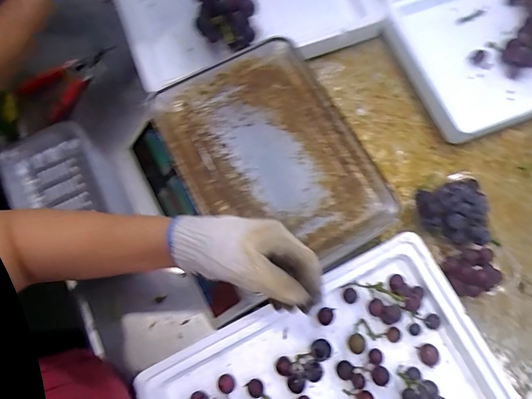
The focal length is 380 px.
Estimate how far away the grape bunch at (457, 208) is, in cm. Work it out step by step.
Edge pixels: (417, 209), (488, 209)
Physical size across the view ≈ 10.8 cm
Size in pixels = 488 − 417 = 71 px
Depth = focal length × physical size / size in pixels = 380 × 10.8 / 71 = 57.8 cm
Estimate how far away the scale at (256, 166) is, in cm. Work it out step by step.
Edge pixels: (195, 74), (325, 268)
Physical size across the view ≈ 34.3 cm
Size in pixels = √((325 − 195)² + (268 − 74)²) = 234 px
Depth = focal length × physical size / size in pixels = 380 × 34.3 / 234 = 55.7 cm
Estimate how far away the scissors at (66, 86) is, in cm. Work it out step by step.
Edge pixels: (15, 91), (114, 47)
Physical size across the view ≈ 19.6 cm
Size in pixels = √((114 − 15)² + (91 − 47)²) = 108 px
Depth = focal length × physical size / size in pixels = 380 × 19.6 / 108 = 69.0 cm
